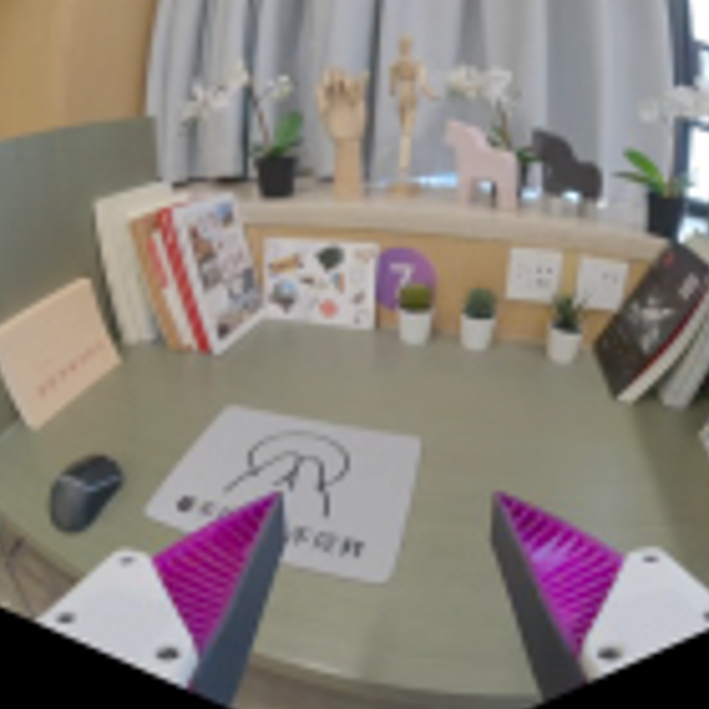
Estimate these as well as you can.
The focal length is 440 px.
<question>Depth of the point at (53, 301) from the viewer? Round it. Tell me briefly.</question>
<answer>54cm or so.</answer>
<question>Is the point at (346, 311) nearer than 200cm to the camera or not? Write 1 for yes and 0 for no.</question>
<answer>1</answer>
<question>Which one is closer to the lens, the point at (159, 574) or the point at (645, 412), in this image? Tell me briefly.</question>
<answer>Looks like the point at (159, 574).</answer>
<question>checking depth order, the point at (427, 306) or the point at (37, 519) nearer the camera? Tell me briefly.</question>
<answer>The point at (37, 519) is closer to the camera.</answer>
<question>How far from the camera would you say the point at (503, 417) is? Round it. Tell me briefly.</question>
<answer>The camera is 54cm from the point at (503, 417).</answer>
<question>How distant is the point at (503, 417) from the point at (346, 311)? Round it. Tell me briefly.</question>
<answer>Just about 34cm.</answer>
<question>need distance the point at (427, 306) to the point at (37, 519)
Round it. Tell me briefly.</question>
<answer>They're about 64cm apart.</answer>
